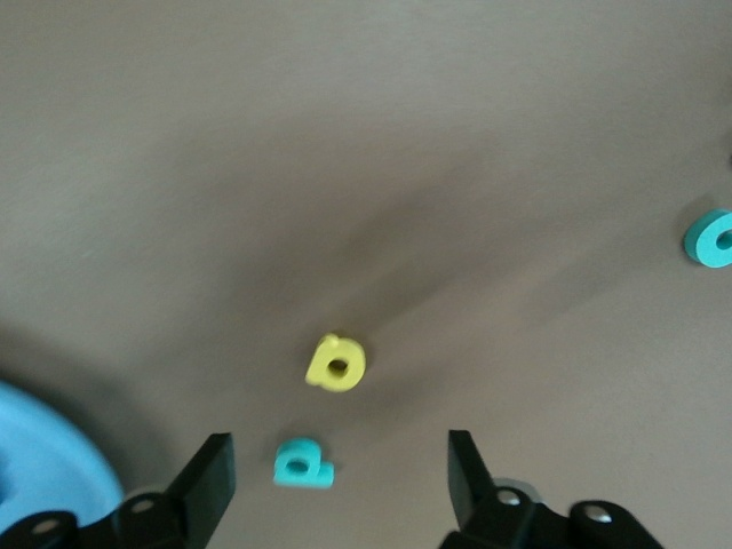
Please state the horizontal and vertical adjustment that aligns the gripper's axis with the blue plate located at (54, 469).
15.1 centimeters left and 4.0 centimeters down
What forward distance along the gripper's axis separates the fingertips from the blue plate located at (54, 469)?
5.7 centimeters
